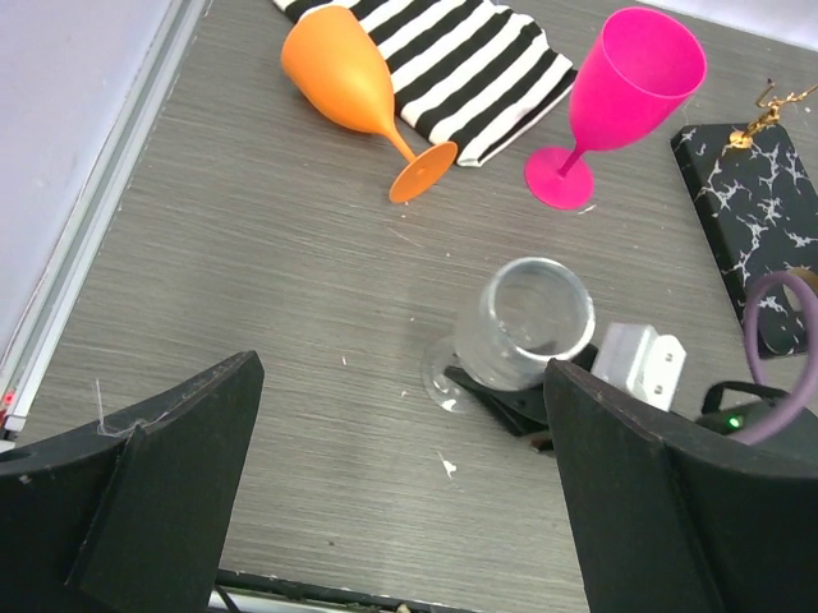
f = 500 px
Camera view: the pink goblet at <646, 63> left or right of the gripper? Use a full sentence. To center on the pink goblet at <646, 63>, the arm must translate right.
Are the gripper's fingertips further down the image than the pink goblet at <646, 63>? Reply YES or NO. YES.
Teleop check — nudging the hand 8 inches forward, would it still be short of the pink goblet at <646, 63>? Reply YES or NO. YES
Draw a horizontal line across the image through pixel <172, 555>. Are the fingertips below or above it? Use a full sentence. The fingertips appear above pixel <172, 555> in the image.
